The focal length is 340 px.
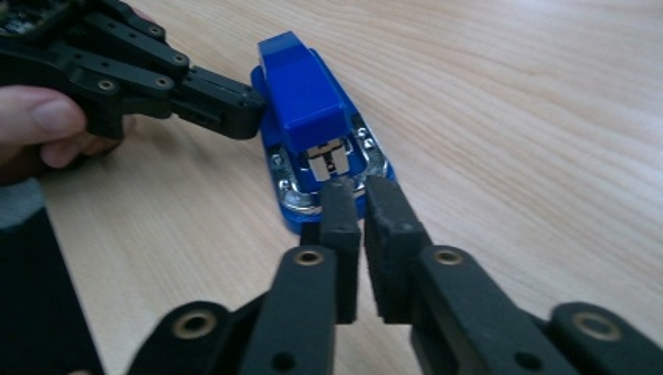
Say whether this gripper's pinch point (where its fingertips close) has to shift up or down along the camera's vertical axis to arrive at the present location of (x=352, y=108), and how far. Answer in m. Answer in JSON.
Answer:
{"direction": "up", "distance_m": 0.052}

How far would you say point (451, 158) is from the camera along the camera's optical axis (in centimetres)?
16.8

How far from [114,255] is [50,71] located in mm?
93

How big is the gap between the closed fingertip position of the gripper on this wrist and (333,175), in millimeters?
48

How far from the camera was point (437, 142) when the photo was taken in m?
0.176

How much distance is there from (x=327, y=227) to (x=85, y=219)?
0.615ft

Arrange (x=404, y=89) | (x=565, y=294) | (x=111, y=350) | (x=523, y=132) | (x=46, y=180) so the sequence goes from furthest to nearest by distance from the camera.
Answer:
(x=46, y=180)
(x=404, y=89)
(x=523, y=132)
(x=111, y=350)
(x=565, y=294)

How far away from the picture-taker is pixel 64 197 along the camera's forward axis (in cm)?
21.4

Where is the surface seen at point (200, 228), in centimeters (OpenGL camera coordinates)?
(-6.7, -2.1, -17.6)

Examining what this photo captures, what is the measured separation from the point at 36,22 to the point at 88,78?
1.10 inches

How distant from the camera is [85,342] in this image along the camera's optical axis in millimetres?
152

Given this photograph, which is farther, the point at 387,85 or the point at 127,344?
the point at 387,85

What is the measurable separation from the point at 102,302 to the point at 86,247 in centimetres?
4.0

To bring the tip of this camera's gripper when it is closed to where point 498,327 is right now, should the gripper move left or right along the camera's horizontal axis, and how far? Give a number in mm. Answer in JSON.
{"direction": "right", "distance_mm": 17}

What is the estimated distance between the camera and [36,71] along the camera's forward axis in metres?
0.131

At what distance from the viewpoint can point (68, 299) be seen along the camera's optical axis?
0.550 ft

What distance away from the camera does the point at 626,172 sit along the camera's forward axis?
0.144 metres

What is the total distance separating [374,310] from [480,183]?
0.076 metres

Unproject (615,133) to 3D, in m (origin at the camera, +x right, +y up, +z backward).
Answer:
(0.132, 0.025, -0.156)

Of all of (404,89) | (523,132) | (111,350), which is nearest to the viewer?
(111,350)

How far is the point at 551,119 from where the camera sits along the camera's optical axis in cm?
16.8

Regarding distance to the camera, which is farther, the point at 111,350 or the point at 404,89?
the point at 404,89

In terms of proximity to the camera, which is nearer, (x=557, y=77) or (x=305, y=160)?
(x=305, y=160)

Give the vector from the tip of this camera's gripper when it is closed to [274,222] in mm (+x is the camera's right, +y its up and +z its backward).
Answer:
(-37, -9, -57)

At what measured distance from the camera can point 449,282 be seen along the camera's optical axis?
63 mm

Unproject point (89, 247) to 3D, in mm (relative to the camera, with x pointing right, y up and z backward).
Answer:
(-131, -32, -184)

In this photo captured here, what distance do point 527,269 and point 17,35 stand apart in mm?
215
